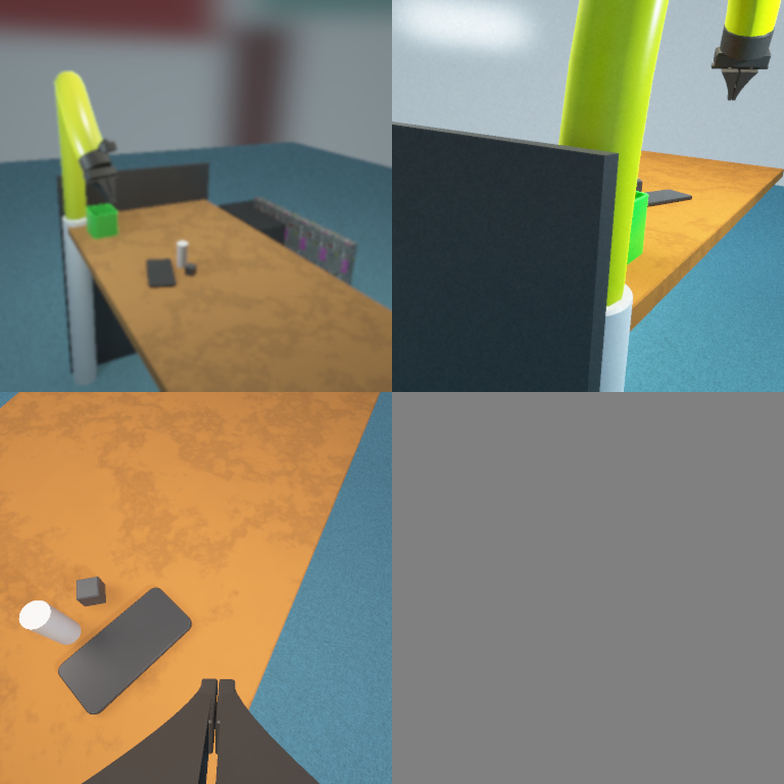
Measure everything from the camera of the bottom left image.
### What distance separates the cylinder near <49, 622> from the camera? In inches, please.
Somewhere near 11.7 inches.

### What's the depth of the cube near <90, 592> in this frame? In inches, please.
It's about 13.8 inches away.

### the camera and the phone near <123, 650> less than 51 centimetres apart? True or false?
True.

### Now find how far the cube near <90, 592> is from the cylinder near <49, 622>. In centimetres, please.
It's about 6.5 centimetres.

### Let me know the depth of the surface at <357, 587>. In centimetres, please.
I'd estimate 106.7 centimetres.

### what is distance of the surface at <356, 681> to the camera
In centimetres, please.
93.0 centimetres.

